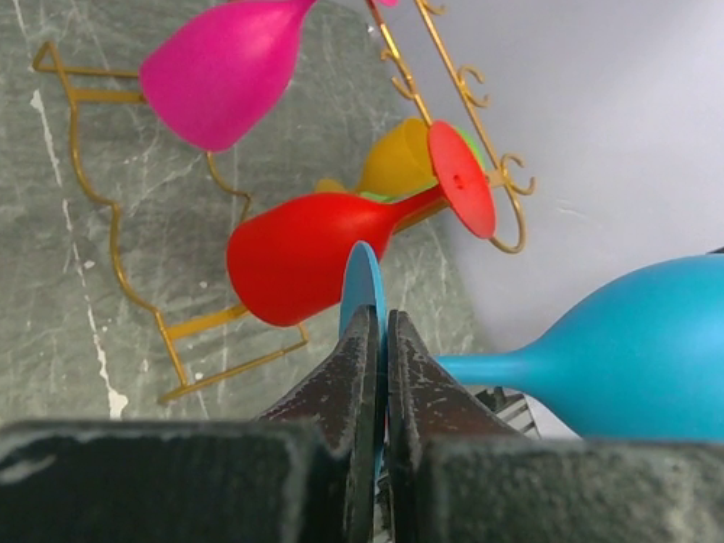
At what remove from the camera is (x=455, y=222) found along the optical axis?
0.993 metres

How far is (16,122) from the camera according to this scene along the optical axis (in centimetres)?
51.1

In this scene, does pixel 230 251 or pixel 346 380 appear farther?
pixel 230 251

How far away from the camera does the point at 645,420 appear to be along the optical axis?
0.534 feet

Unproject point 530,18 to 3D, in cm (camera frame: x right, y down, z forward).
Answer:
(26.8, -40.3, 86.8)

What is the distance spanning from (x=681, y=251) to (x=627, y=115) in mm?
209

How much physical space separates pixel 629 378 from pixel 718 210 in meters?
0.698

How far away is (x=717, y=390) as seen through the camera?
0.512 ft

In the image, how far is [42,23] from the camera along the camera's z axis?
561 mm

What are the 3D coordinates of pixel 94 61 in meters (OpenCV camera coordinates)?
(-0.277, -0.218, 0.589)

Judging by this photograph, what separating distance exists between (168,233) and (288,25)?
0.950 ft

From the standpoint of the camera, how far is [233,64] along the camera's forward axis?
1.187ft

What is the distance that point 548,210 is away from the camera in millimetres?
881

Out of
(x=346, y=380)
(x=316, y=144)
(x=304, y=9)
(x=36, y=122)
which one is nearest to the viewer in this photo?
(x=346, y=380)

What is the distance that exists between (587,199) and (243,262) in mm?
629

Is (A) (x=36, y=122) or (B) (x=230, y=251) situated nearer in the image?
(B) (x=230, y=251)

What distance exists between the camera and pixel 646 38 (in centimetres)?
76.1

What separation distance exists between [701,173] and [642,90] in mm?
144

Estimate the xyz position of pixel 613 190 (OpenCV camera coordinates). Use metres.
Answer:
(0.371, -0.120, 0.812)

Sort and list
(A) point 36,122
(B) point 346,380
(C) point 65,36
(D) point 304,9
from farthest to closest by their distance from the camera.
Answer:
1. (C) point 65,36
2. (A) point 36,122
3. (D) point 304,9
4. (B) point 346,380

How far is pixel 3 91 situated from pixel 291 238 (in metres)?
0.344

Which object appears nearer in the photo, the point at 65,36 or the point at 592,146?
the point at 65,36

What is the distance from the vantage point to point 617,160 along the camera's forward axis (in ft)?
2.638
